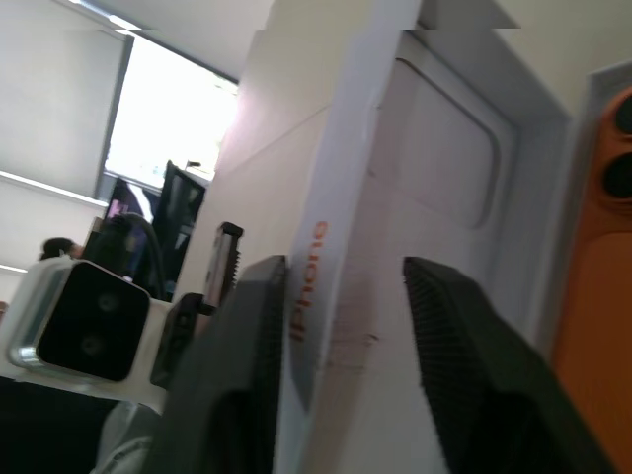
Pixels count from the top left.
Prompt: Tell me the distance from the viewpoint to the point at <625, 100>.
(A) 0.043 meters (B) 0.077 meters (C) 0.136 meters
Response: (C) 0.136 meters

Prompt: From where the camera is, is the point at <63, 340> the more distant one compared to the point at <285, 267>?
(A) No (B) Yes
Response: (B) Yes

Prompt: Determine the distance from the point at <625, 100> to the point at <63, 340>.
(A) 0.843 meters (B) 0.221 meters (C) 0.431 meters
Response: (B) 0.221 meters

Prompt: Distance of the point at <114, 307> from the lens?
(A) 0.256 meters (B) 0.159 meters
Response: (B) 0.159 meters

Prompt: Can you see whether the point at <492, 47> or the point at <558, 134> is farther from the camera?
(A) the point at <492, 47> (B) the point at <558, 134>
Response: (B) the point at <558, 134>

